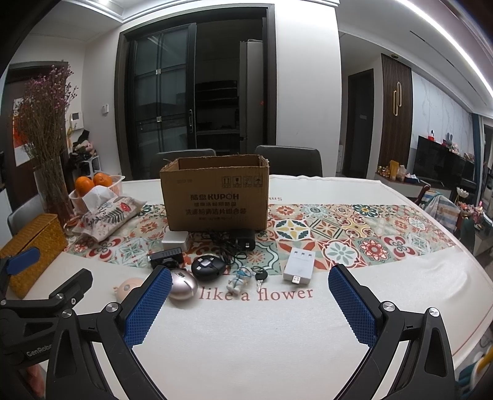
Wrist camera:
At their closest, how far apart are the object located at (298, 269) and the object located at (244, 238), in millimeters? 72
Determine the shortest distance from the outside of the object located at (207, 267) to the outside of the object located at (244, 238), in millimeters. 53
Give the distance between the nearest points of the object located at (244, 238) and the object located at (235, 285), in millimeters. 62
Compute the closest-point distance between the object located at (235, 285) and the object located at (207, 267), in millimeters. 19
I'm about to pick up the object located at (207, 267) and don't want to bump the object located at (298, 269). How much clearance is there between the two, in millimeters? 98
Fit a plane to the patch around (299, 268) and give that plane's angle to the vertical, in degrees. 89
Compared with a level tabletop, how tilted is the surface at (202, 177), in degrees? 89
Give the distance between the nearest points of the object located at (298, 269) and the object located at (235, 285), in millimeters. 53
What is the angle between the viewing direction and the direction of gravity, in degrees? 66
